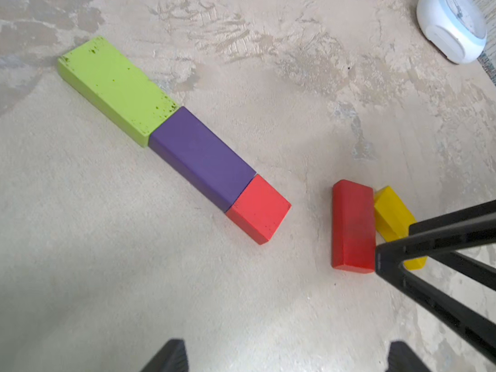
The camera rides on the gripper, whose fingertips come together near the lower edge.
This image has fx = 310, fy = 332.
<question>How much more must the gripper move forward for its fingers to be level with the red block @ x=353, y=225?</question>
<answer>The red block @ x=353, y=225: 12.6 cm.</answer>
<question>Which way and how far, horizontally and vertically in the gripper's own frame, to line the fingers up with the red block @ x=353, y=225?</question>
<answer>Shift 4.5 cm right and 3.9 cm down.</answer>
